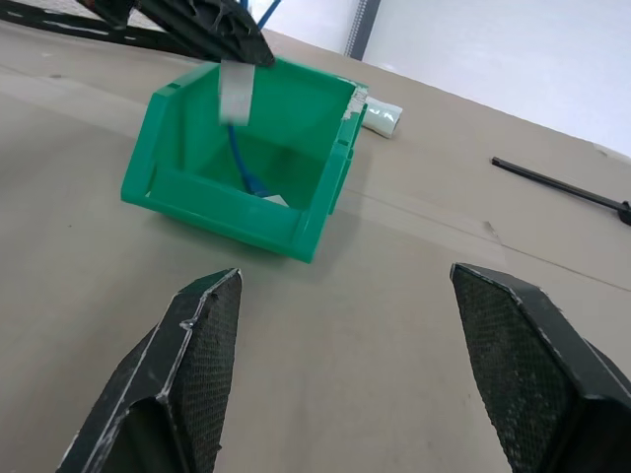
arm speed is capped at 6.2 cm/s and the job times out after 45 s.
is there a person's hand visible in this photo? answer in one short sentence no, there's no person's hand in view.
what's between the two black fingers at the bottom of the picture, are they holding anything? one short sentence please they're open and not holding anything.
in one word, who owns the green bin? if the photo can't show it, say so unknown
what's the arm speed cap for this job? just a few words 6.2 cm/s
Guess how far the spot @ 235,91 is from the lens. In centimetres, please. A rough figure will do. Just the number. 25
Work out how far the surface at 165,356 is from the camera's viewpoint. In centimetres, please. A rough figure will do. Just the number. 6
